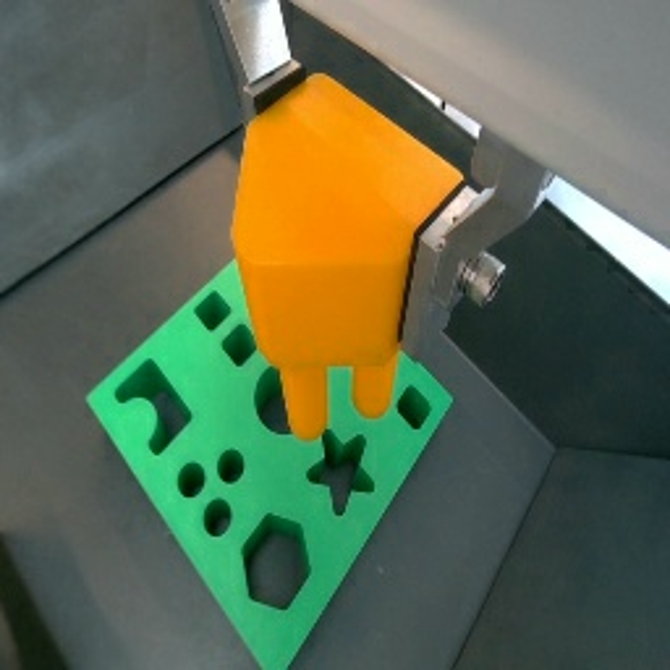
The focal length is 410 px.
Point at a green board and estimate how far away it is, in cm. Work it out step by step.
Position in the image: (194, 412)
Opposite edges: (114, 374), (367, 532)
Size in the image = √((367 − 114)² + (532 − 374)²) = 298 px
Physical size ≈ 23.7 cm
Depth = focal length × physical size ÷ size in the image = 410 × 23.7 ÷ 298 = 32.6 cm
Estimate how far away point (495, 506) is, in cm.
39.6
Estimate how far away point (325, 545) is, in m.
0.317
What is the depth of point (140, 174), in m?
0.491
